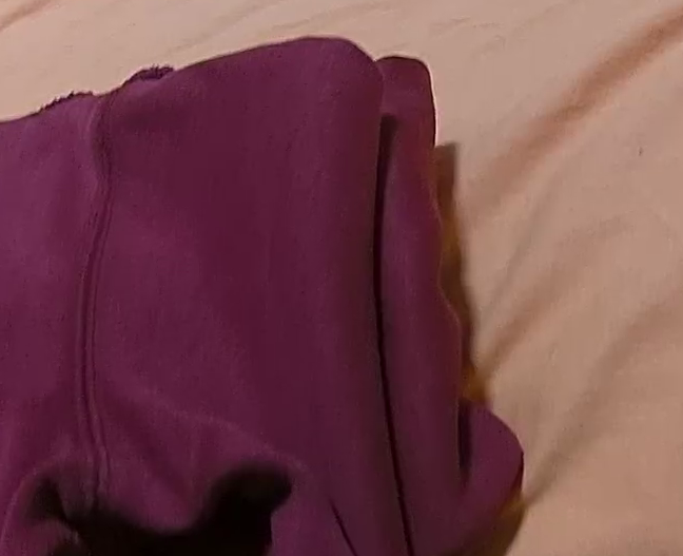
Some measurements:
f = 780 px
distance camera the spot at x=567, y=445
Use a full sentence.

The depth of the spot at x=567, y=445 is 0.187 m.

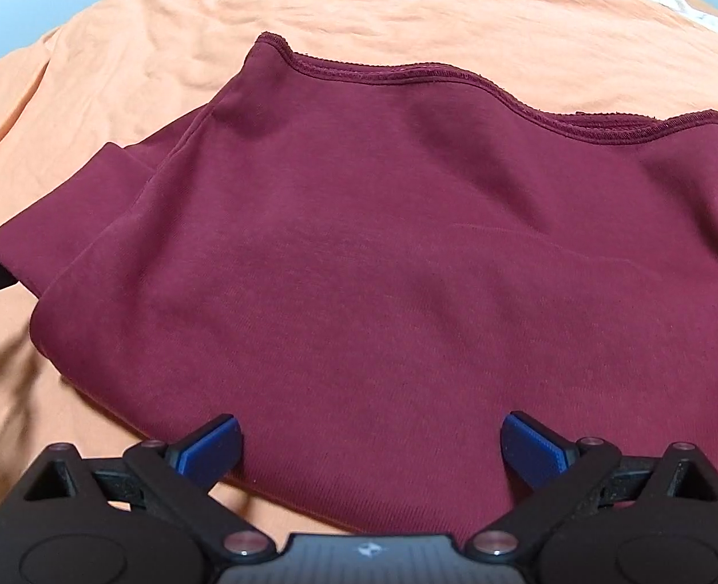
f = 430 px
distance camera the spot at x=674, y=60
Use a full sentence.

The depth of the spot at x=674, y=60 is 0.302 m.

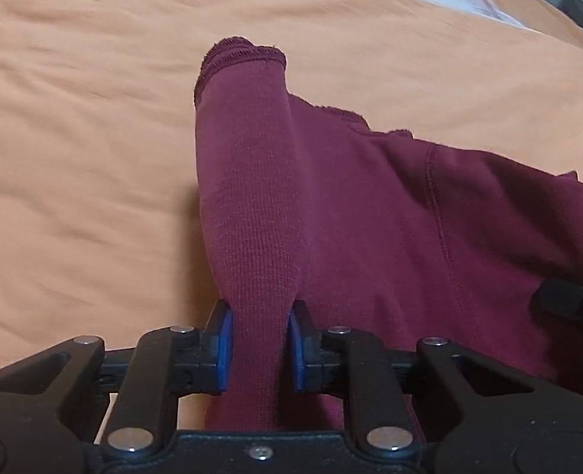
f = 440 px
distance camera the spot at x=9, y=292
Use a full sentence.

The depth of the spot at x=9, y=292 is 0.258 m.

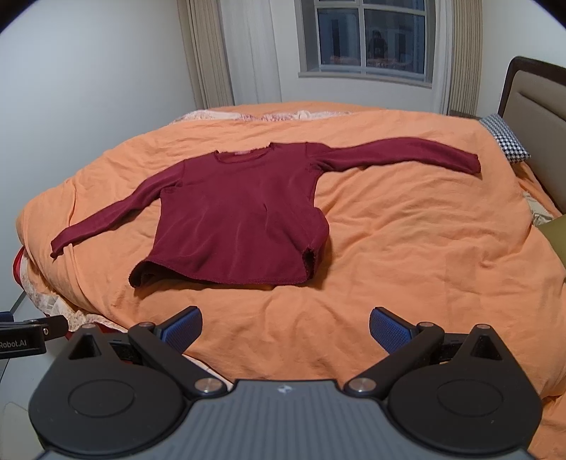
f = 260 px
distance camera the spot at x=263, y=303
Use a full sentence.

The depth of the spot at x=263, y=303 is 0.391 m.

